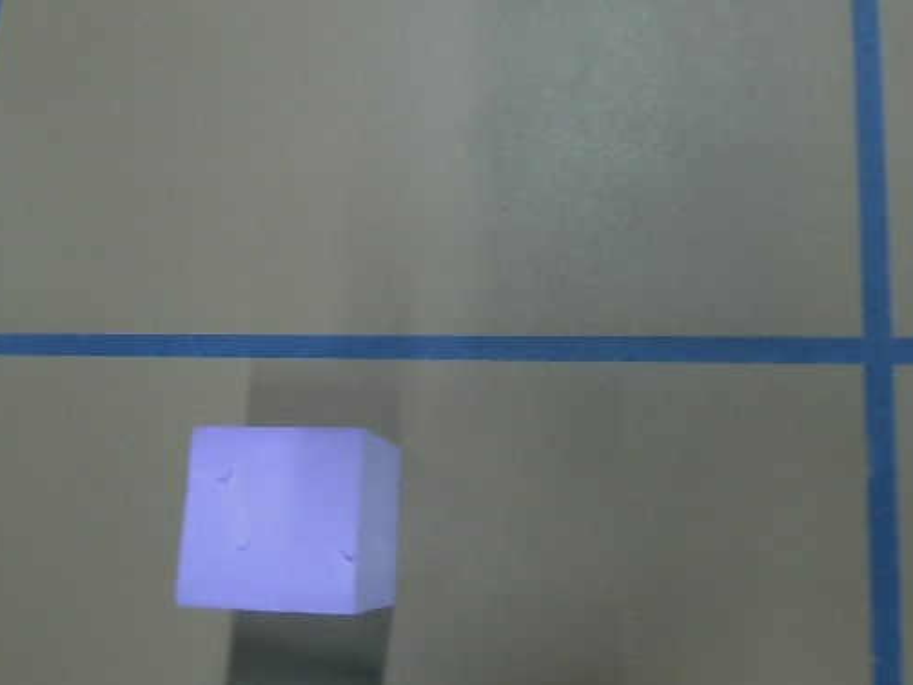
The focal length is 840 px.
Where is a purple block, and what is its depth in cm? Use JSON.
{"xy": [289, 520], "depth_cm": 28.5}
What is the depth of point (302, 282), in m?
0.367
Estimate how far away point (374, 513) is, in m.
0.304
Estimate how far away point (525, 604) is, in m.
0.327
